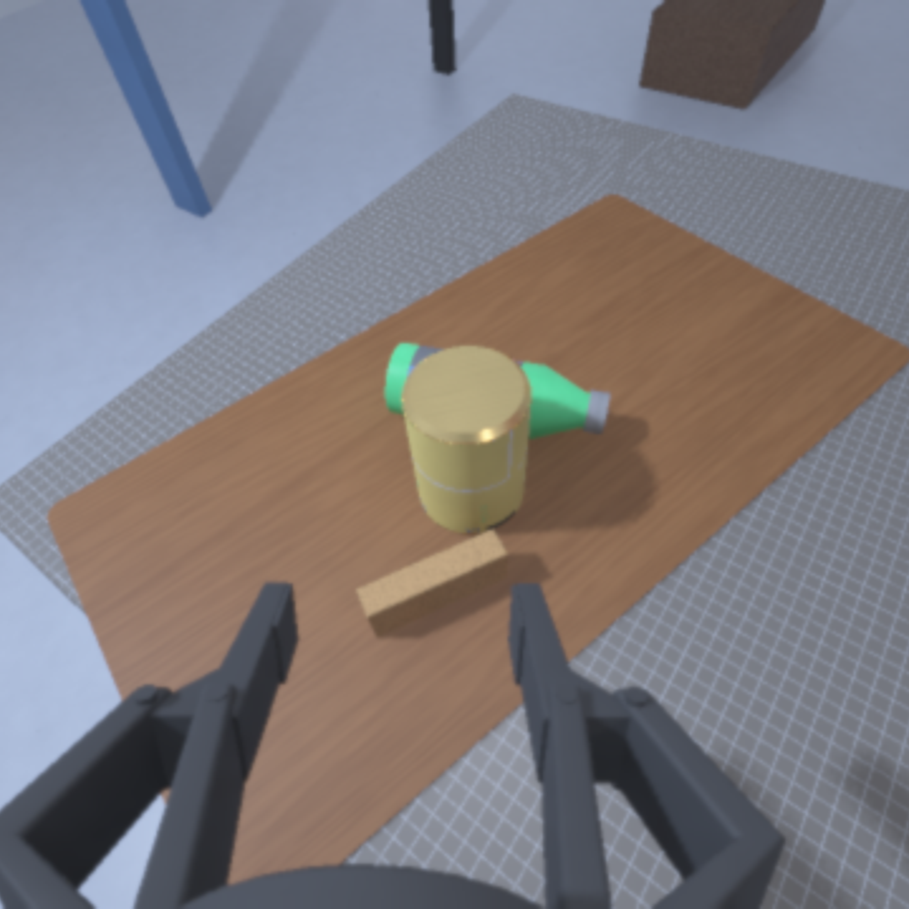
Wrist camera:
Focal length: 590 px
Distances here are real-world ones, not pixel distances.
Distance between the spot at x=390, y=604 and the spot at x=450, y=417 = 0.11 m
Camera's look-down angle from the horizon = 54 deg
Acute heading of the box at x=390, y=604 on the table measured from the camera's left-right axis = 25 deg
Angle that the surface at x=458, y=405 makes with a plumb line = 90 deg
